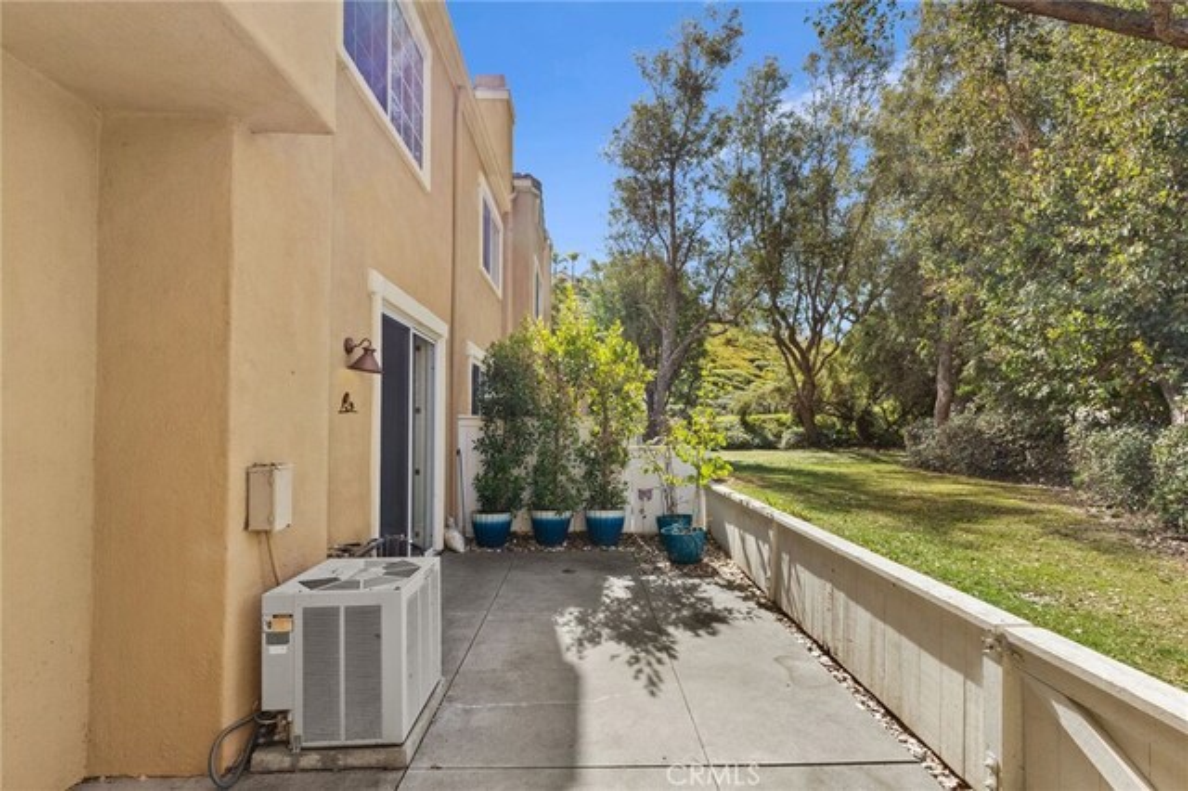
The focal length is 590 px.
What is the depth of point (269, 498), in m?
3.061
